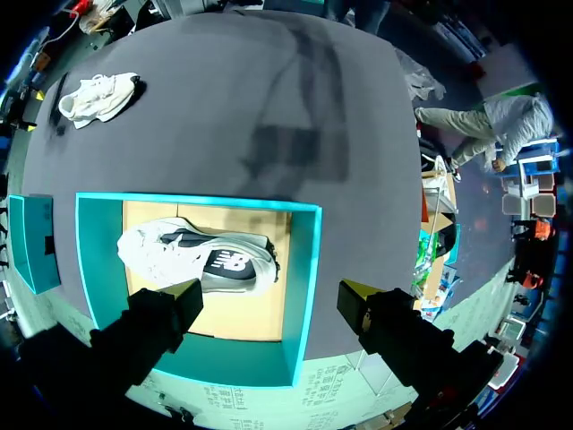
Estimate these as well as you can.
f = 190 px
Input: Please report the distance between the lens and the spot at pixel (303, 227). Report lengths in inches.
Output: ~10.0 inches.
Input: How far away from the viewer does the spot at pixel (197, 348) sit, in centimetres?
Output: ~28.1 centimetres.
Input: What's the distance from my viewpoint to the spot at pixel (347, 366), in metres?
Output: ~1.266 metres.
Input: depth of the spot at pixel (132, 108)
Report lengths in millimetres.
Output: ~296 millimetres.
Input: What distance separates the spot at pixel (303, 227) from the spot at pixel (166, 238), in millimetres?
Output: ~207 millimetres.
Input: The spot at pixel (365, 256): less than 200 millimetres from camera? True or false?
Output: False.
